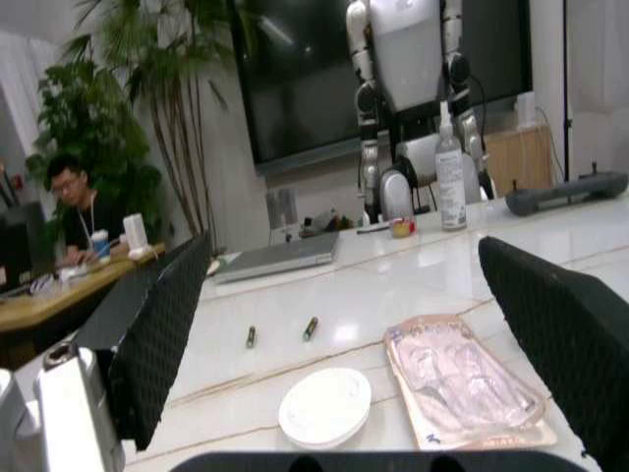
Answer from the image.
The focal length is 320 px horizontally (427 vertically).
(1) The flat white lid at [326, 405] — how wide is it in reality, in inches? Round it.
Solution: roughly 4 inches
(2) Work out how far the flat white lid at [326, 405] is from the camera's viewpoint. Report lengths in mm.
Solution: roughly 340 millimetres
